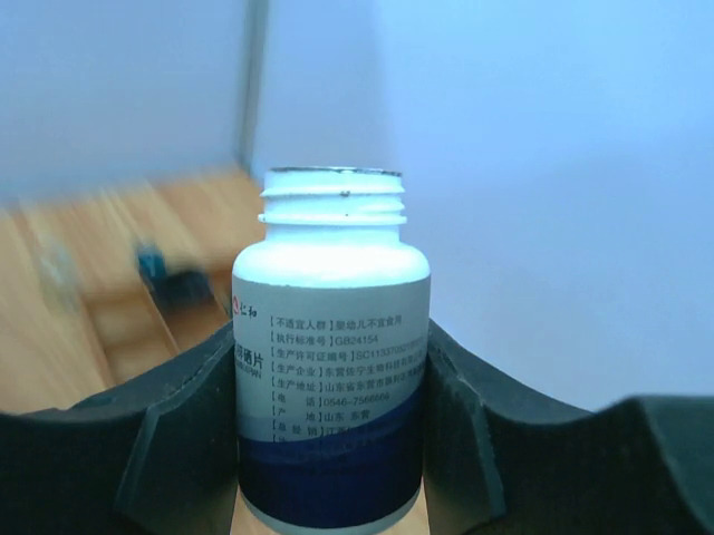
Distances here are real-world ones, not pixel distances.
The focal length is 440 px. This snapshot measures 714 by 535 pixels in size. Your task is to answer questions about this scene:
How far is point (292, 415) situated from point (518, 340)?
0.614 meters

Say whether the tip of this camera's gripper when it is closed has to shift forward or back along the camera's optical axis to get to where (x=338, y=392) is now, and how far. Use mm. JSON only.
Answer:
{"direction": "back", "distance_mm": 57}

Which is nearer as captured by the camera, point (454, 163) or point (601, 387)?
point (601, 387)

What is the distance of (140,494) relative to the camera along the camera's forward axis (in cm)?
6.5

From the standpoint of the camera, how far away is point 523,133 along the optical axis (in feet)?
1.843

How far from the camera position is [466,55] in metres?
0.593

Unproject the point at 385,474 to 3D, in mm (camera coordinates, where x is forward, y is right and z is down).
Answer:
(98, 7, 48)

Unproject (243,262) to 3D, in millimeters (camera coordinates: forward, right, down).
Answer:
(99, -25, -1)

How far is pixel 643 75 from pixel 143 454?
0.557m

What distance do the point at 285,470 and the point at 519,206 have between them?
1.858 ft

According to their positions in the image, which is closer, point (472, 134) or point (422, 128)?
point (472, 134)

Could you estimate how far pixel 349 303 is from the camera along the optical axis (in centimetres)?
8.9

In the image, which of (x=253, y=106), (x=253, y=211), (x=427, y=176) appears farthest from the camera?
(x=253, y=211)

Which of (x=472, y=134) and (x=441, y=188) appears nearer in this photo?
(x=472, y=134)

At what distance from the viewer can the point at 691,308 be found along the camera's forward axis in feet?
1.540

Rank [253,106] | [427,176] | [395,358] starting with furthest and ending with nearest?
[253,106] → [427,176] → [395,358]

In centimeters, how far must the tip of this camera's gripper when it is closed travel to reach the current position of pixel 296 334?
5.9

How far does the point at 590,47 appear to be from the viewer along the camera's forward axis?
478mm

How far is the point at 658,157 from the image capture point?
456 millimetres

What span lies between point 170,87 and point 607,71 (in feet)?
2.418

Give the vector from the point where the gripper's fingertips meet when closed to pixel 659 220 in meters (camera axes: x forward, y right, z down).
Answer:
(0.322, 0.342, -0.069)

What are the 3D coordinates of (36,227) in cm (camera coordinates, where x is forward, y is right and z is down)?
(80.4, -59.4, -6.9)

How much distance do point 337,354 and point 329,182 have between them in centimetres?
3.7

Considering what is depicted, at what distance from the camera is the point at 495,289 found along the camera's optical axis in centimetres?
65.1

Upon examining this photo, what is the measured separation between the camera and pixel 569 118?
513 mm

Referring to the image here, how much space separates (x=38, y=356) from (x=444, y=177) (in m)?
0.648

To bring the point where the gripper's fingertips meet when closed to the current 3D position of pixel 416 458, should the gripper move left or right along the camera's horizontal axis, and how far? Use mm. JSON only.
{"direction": "right", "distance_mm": 22}
